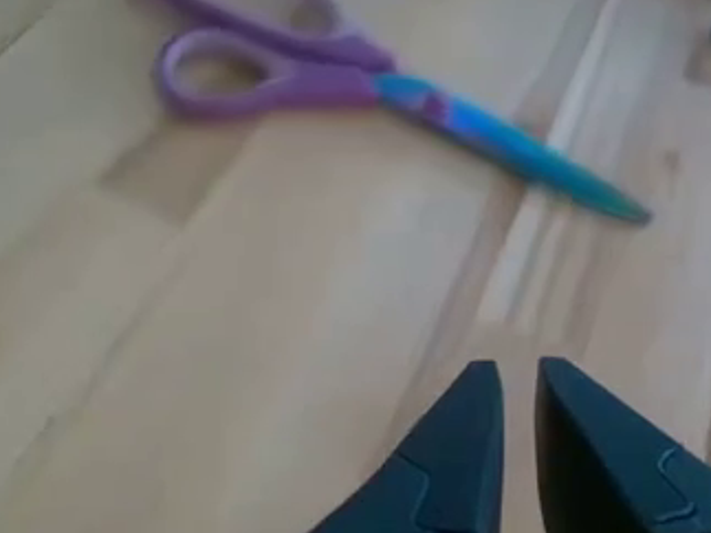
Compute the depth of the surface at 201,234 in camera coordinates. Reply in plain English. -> 8.9 in, roughly.
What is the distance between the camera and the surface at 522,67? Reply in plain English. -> Somewhere near 11.2 in.
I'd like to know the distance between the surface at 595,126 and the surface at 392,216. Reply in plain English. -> Close to 3.8 in.
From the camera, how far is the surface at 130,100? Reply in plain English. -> Around 9.7 in.
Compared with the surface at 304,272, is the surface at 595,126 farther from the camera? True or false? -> true
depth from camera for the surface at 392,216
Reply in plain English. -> Estimated at 9.5 in.
